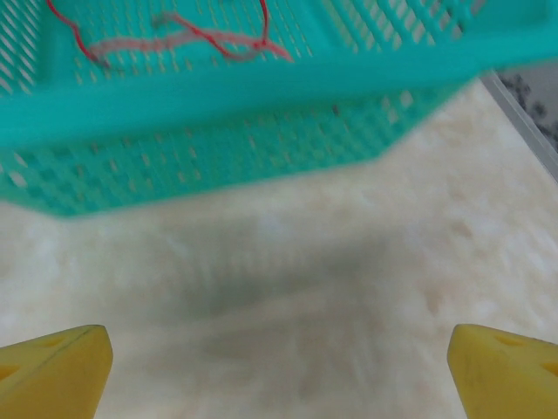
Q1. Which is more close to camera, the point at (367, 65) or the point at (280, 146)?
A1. the point at (367, 65)

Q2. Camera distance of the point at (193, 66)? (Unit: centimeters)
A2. about 23.5 centimeters

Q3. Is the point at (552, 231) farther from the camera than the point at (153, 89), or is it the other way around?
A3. the point at (552, 231)

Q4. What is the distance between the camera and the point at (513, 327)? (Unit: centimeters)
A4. about 17.0 centimeters

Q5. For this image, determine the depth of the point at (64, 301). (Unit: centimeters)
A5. about 15.8 centimeters

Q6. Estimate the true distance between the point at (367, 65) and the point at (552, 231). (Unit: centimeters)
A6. about 18.0 centimeters

